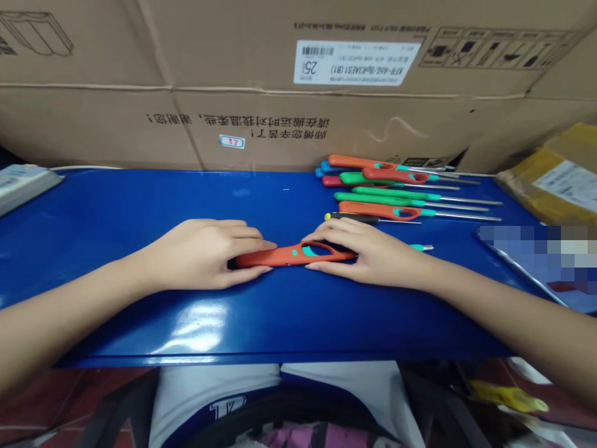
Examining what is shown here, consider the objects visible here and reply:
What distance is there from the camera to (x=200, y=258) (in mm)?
172

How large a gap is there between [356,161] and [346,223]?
196 millimetres

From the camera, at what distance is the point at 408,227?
33.7 cm

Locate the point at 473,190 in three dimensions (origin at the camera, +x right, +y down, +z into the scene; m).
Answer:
(0.354, -0.091, 0.448)

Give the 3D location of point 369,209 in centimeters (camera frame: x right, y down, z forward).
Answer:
(11.5, -3.2, 34.1)

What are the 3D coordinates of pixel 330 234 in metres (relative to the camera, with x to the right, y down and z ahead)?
(0.038, 0.017, 0.247)

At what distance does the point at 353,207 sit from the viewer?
33.7cm

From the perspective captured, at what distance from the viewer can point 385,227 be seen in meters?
0.33

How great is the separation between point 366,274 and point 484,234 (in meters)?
0.23

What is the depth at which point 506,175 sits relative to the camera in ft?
1.45

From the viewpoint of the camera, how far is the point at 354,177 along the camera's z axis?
0.37 m

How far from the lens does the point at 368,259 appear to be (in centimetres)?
22.7

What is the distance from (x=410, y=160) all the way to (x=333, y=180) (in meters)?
0.18

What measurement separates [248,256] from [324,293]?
0.362 feet

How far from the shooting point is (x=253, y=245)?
0.682 feet

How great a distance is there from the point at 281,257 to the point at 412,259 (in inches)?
5.52

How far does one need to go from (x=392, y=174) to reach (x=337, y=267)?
9.91 inches

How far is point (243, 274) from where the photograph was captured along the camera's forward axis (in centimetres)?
20.9
